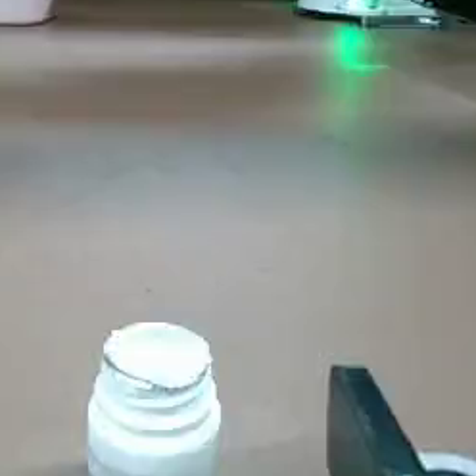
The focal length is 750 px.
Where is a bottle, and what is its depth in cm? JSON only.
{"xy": [152, 446], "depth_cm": 17.5}
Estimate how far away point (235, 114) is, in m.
0.603
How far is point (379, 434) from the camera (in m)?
0.111
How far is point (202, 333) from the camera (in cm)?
29.4
